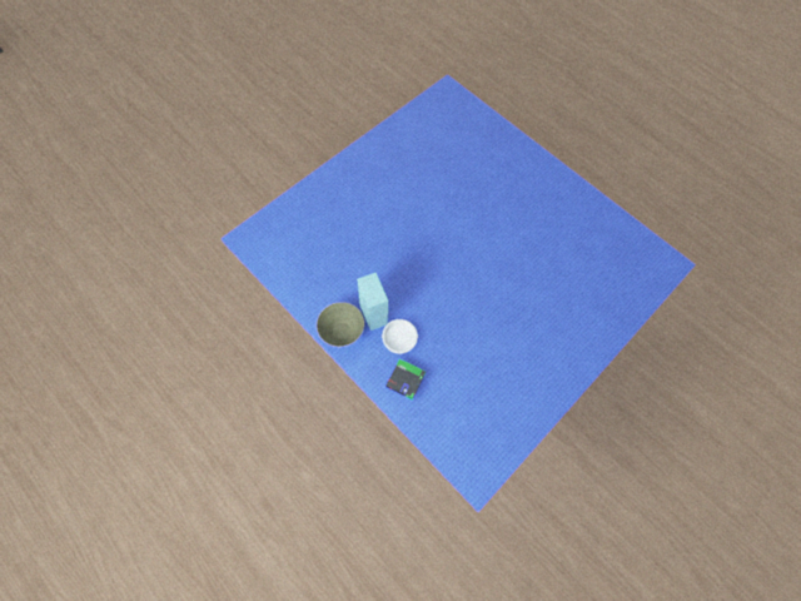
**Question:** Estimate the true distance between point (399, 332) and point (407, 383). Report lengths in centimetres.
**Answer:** 14 cm

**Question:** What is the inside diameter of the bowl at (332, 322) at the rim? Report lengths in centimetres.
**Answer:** 11 cm

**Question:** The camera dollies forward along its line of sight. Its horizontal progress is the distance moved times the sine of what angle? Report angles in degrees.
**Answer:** 23 deg

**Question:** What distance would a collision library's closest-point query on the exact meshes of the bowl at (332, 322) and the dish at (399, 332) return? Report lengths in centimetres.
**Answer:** 5 cm

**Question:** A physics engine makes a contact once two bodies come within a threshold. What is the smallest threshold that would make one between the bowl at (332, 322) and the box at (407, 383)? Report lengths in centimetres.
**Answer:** 11 cm

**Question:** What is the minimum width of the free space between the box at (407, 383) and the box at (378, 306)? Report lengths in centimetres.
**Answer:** 10 cm

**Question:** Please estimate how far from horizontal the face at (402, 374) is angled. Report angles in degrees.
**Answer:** 0 deg

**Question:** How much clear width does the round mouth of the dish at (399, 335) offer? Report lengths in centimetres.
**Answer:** 8 cm

